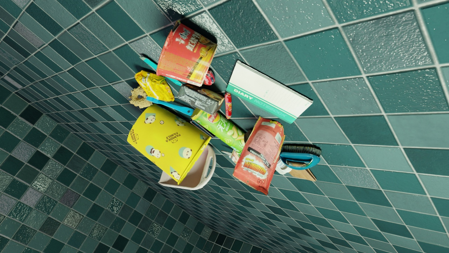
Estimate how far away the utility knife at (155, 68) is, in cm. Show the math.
Opposite edges: (140, 56), (180, 85)
Actual span across the line of sight ~ 15.5 cm
Span in pixels = sqrt((180 - 140)**2 + (85 - 56)**2) = 49 px
Focal length ~ 320 px
Distance = focal length * actual span / span in pixels = 320 * 15.5 / 49 = 101.2 cm
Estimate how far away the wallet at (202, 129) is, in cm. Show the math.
Opposite edges: (191, 120), (214, 137)
Actual span across the line of sight ~ 10.0 cm
Span in pixels = sqrt((214 - 191)**2 + (137 - 120)**2) = 29 px
Distance = focal length * actual span / span in pixels = 320 * 10.0 / 29 = 110.3 cm
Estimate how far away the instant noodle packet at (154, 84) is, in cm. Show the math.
Opposite edges: (135, 78), (172, 93)
Actual span across the line of sight ~ 13.4 cm
Span in pixels = sqrt((172 - 135)**2 + (93 - 78)**2) = 40 px
Distance = focal length * actual span / span in pixels = 320 * 13.4 / 40 = 107.2 cm
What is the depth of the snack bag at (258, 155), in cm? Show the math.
Opposite edges: (270, 119), (249, 186)
Actual span across the line of sight ~ 20.1 cm
Span in pixels = sqrt((270 - 249)**2 + (186 - 119)**2) = 70 px
Distance = focal length * actual span / span in pixels = 320 * 20.1 / 70 = 91.9 cm
